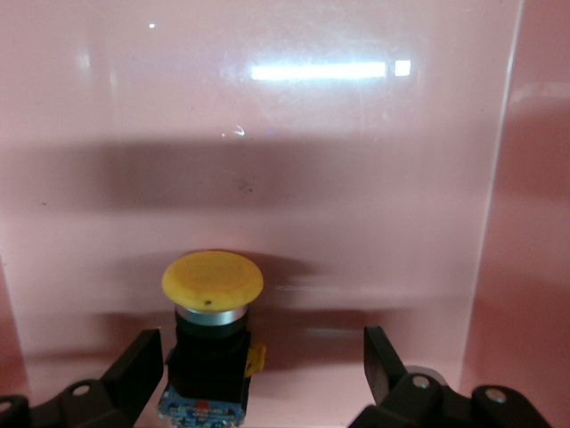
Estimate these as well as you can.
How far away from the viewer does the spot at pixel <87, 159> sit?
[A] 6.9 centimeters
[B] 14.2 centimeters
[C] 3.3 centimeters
B
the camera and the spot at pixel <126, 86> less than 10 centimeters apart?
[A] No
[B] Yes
A
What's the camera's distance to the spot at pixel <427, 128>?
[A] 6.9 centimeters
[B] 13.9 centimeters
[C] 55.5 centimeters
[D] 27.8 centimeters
B
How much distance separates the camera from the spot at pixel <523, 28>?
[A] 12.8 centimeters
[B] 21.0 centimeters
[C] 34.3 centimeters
A
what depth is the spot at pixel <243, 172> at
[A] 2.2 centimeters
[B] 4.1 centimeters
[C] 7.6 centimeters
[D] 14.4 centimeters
D
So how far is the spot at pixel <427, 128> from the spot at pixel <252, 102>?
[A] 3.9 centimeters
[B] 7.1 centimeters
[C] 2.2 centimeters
B
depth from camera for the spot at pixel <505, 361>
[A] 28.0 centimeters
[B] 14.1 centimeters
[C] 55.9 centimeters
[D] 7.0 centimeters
B
